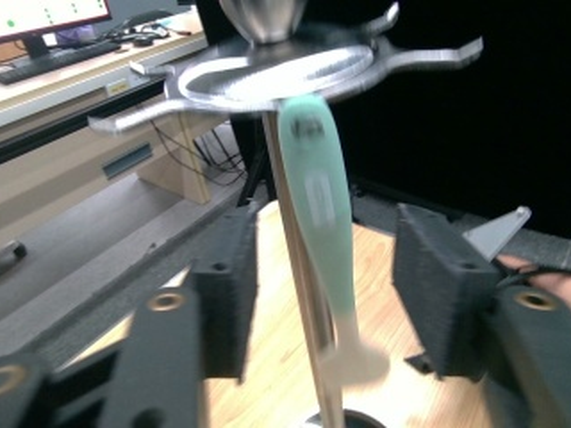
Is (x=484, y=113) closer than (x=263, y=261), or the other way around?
(x=263, y=261)

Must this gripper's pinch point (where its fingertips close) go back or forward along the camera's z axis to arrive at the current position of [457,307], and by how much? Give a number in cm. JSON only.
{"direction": "back", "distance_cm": 4.0}

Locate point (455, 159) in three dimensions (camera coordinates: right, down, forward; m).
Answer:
(0.598, -0.191, 1.354)

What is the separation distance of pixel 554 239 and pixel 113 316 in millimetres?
1584

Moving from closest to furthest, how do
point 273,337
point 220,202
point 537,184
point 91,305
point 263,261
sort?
point 273,337 → point 263,261 → point 537,184 → point 91,305 → point 220,202

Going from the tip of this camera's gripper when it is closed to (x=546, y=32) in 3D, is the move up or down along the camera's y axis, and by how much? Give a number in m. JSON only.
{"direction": "up", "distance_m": 0.485}

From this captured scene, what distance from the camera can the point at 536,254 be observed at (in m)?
1.317

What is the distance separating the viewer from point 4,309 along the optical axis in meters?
1.471

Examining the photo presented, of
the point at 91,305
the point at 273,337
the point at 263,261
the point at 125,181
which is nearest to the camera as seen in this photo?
the point at 273,337

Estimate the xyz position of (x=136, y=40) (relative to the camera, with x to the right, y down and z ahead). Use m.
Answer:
(-0.600, -0.700, 1.555)

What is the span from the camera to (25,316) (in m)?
1.422

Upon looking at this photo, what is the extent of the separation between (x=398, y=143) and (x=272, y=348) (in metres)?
1.129

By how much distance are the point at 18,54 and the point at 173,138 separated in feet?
2.542

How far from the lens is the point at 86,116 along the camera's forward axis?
102.2 centimetres

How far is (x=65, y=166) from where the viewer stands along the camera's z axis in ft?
4.364

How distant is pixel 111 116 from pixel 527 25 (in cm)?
115.7

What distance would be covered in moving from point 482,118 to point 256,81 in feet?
4.286

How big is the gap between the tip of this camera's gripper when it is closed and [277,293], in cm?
47.0

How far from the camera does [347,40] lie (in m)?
0.122

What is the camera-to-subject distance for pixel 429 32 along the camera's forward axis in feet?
3.826

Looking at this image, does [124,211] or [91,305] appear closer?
[91,305]

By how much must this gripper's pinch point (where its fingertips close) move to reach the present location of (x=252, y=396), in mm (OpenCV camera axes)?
(-49, 205, 336)

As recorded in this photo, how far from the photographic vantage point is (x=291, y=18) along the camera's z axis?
122mm

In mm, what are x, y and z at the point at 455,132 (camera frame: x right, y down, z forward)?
(573, -273, 1297)

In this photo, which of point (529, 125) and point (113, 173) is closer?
point (529, 125)

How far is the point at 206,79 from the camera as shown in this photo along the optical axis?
0.126 meters

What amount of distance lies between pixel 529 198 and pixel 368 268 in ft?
3.302
